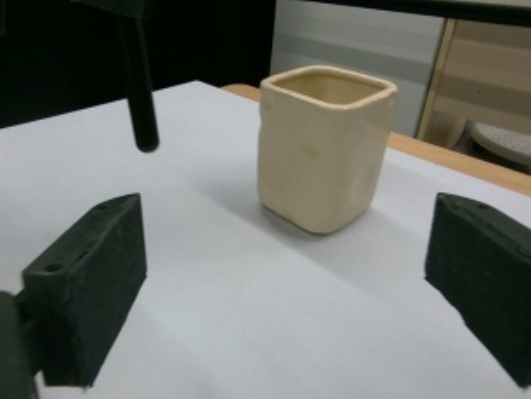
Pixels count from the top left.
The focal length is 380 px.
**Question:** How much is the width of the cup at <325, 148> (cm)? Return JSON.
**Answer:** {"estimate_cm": 9.5}

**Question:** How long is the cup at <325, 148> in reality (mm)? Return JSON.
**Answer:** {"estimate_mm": 133}

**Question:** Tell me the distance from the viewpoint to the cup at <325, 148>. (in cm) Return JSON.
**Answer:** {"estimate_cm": 24.5}

